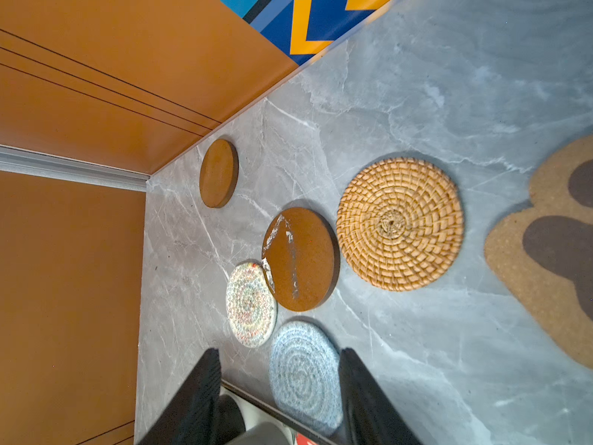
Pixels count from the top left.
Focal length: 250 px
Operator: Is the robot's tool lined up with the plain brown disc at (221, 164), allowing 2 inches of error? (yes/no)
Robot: no
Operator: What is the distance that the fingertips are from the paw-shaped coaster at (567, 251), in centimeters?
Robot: 17.6 centimeters
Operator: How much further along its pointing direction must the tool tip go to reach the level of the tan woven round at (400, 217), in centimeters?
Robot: 12.7 centimeters
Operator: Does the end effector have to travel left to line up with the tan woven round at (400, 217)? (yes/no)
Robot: no
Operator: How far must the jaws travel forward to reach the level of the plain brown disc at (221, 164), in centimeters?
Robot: 34.8 centimeters
